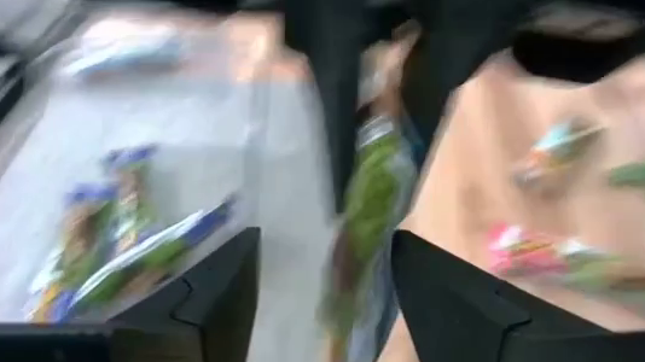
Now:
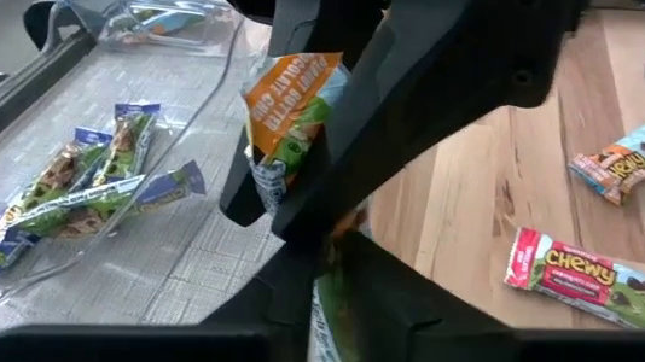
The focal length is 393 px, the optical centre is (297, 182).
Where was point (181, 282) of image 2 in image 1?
hidden
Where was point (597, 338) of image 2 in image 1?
on the gripper
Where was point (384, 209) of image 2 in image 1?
hidden
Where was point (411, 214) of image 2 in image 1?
[409, 224]
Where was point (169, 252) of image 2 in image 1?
hidden
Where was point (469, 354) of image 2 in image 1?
on the gripper
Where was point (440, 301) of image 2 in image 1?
on the gripper
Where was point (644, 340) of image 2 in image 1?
on the gripper
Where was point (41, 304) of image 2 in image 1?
out of view
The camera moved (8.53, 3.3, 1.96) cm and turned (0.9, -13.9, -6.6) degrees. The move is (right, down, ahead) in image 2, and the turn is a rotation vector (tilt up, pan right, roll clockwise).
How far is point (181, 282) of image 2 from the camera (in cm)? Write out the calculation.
Match in image 1: hidden, so can't triangulate
Estimated depth ≈ 26.3 cm
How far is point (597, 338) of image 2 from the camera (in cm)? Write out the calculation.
Match in image 1: it moves with the camera, so can't triangulate
Estimated depth ≈ 3.6 cm
